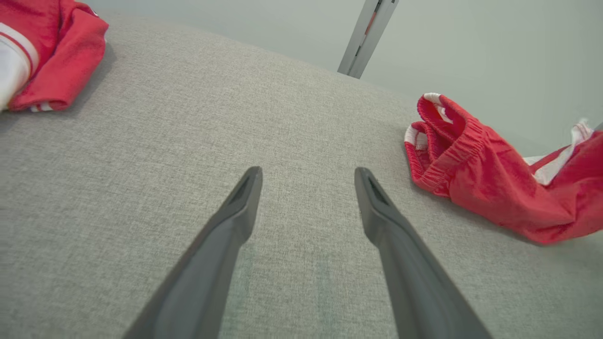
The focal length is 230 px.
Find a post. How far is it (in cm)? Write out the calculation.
Position in the image: (367, 33)
Endpoints: (353, 28), (378, 41)
Size in the image = √((378 - 353)² + (41 - 28)²) = 28 px
Real size ≈ 7.7 cm
Distance from the camera = focal length × real size / size in the image = 230 × 7.7 / 28 = 63.2 cm
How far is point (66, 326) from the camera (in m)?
0.096
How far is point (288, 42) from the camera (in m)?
0.621
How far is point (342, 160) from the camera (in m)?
0.213
